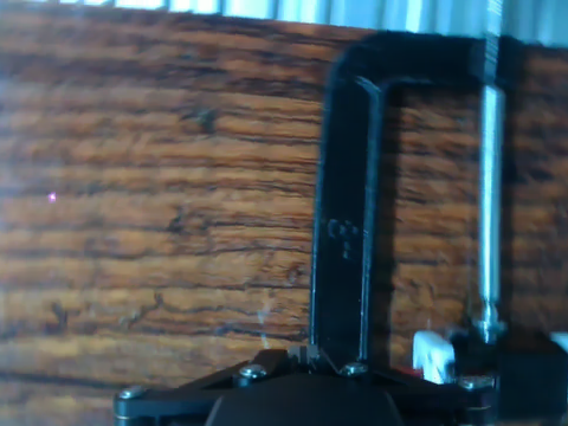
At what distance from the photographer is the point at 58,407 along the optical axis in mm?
397

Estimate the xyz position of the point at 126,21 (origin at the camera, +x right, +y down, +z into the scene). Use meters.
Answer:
(-0.115, -0.140, 0.400)

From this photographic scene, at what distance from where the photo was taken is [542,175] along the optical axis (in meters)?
0.393

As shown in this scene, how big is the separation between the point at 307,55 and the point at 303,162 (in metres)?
0.080

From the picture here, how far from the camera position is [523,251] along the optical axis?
1.289 ft

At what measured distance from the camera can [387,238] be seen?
39.5 centimetres

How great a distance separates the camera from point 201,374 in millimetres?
396

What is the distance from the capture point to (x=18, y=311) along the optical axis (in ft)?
1.308

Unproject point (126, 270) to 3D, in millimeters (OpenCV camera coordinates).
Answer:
(-115, 42, 398)

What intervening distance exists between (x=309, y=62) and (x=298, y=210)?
11.0 cm

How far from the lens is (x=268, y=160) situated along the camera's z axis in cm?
39.6

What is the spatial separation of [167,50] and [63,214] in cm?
14.2

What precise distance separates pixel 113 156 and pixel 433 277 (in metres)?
0.252

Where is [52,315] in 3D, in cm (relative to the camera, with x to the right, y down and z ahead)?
(-16.6, 7.4, 39.8)

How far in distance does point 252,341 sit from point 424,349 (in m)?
0.127

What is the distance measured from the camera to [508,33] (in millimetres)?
382

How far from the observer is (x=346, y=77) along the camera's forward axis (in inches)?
15.08

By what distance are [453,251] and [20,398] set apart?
0.332 m
